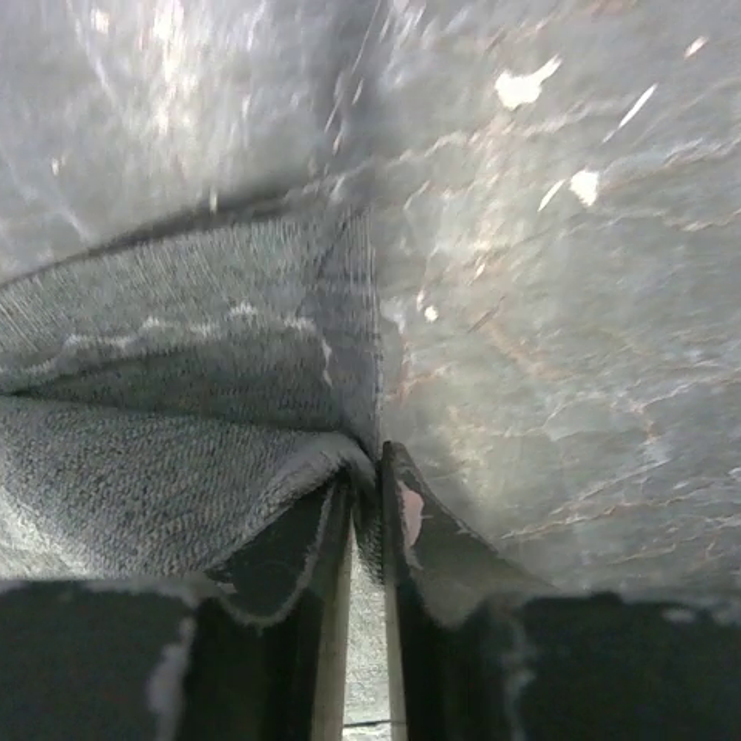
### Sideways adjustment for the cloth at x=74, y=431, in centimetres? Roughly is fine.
Maybe 7 centimetres left.

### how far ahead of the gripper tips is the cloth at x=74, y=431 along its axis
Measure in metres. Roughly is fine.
Roughly 0.01 metres.

